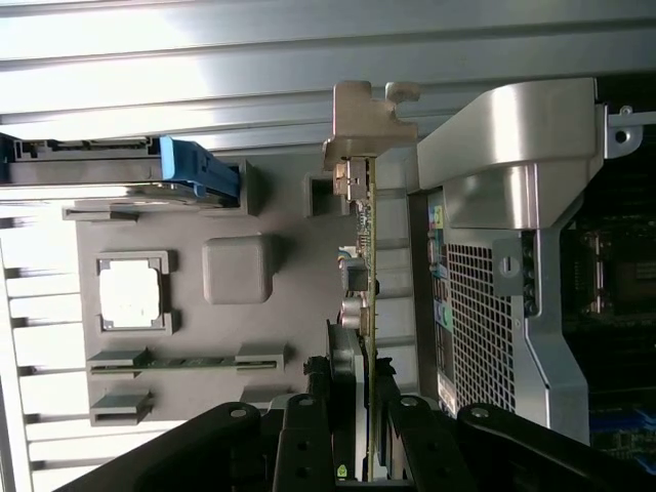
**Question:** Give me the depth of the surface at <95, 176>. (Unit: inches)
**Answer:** Around 6.4 inches.

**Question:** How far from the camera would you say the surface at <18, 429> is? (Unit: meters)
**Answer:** About 0.329 meters.

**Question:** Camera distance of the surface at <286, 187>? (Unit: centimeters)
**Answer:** Roughly 31.4 centimeters from the viewpoint.

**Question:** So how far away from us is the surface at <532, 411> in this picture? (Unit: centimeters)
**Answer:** Close to 17.0 centimeters.

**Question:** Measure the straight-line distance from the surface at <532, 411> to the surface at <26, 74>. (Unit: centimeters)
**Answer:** Close to 40.9 centimeters.

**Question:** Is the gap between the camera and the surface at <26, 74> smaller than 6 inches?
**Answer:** no

